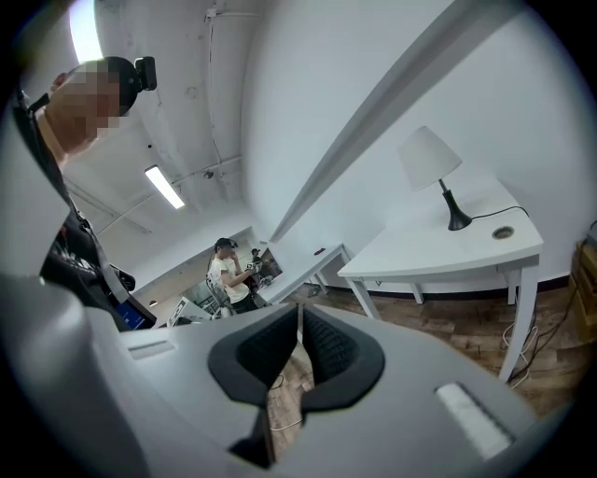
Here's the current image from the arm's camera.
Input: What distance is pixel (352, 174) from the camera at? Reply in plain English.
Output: Pixel (352, 174) lies at roughly 1.03m from the camera.
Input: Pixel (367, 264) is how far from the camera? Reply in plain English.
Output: The distance from the camera to pixel (367, 264) is 0.61m.
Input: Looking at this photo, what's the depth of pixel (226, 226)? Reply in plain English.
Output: Judging by eye, pixel (226, 226) is 3.47m from the camera.
